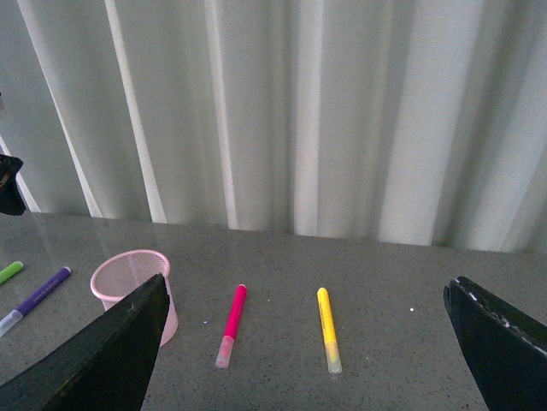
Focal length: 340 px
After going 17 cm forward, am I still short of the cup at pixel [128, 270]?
yes
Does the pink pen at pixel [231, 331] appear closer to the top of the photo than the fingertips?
no
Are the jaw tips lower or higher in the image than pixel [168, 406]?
higher
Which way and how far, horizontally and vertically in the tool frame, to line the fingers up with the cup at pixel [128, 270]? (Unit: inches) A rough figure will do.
left: 8, down: 9
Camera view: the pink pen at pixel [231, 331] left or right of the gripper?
left
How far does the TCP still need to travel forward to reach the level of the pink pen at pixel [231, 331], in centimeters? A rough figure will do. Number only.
23
